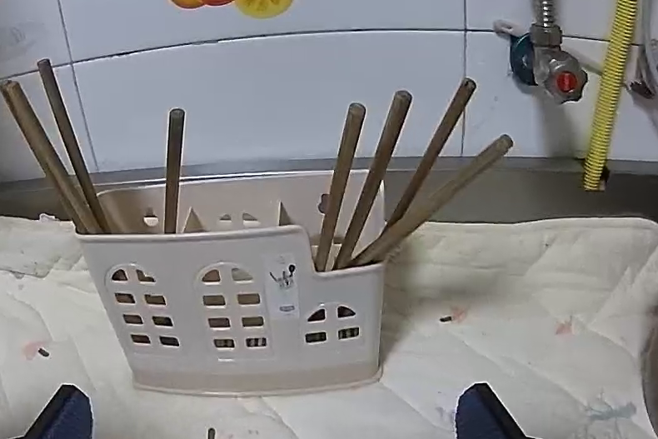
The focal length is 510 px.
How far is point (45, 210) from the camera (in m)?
0.461
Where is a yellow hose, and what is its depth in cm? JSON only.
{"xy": [611, 72], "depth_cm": 33.2}
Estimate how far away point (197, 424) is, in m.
0.349
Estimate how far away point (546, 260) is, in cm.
40.0
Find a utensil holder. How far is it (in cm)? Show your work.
Position in the image: (222, 305)
Edge pixels: (100, 297), (383, 275)
Size in the image = sqrt((383 - 100)^2 + (297 - 275)^2) = 284 px
Physical size ≈ 18.7 cm
Depth = focal length * physical size / size in the image = 510 * 18.7 / 284 = 33.6 cm
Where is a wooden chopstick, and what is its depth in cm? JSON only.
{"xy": [361, 207], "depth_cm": 28.2}
